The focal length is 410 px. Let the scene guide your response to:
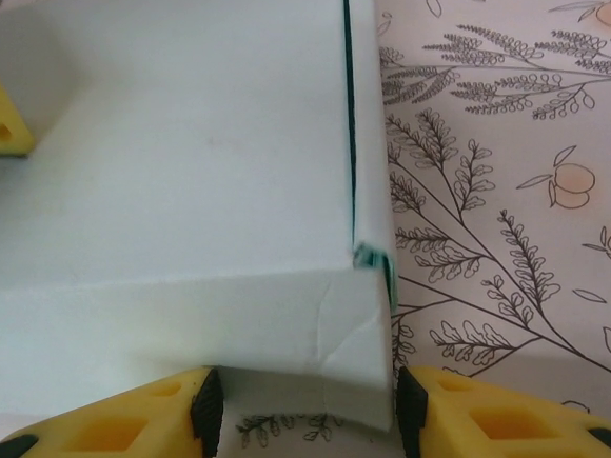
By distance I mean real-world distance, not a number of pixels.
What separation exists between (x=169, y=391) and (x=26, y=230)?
0.169ft

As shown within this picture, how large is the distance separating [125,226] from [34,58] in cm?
8.3

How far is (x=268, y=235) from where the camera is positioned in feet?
0.250

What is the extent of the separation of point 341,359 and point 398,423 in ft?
0.088

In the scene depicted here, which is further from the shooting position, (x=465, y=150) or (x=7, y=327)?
(x=465, y=150)

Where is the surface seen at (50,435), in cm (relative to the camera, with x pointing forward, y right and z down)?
(6.3, -4.0, 3.2)

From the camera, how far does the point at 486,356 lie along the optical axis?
0.311ft

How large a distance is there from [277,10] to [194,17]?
2.6cm

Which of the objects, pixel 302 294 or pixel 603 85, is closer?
pixel 302 294

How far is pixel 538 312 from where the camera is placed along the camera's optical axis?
0.096 metres

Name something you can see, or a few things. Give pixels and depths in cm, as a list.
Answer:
- pale mint paper box [165, 157]: 9.3 cm

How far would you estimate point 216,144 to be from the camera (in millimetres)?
91

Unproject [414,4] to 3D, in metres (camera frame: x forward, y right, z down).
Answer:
(0.148, 0.039, -0.081)

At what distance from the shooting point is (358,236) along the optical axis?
2.78 inches

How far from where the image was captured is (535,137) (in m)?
0.114

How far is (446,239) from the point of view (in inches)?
4.29

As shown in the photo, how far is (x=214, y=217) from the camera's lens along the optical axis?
8.1 centimetres
